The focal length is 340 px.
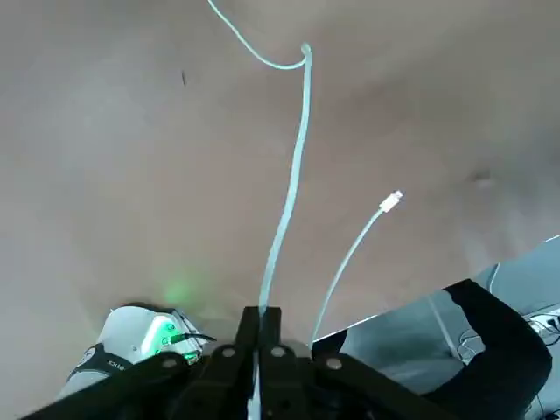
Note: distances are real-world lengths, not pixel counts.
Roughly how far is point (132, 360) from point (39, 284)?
0.267 metres

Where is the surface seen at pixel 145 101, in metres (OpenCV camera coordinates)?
(-0.201, -0.168, 0.499)

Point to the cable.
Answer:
[295, 167]

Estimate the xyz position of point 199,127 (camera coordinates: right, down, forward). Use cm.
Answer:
(-12.2, -13.1, 50.8)

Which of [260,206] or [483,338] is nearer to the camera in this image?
[260,206]

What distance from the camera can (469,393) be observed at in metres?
1.002

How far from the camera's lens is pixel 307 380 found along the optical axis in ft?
0.312

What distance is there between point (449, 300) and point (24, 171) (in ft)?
4.880

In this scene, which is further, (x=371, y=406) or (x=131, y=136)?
(x=131, y=136)

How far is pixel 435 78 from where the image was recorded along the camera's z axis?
17.78 inches

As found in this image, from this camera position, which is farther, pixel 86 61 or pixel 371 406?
pixel 86 61

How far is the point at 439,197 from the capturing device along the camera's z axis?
0.518 metres

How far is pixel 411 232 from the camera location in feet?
1.793

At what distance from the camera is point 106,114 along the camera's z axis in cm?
51.3

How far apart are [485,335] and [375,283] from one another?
0.745 m

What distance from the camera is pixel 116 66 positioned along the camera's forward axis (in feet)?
1.585

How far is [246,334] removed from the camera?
12.4 cm

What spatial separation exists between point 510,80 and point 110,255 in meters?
0.689
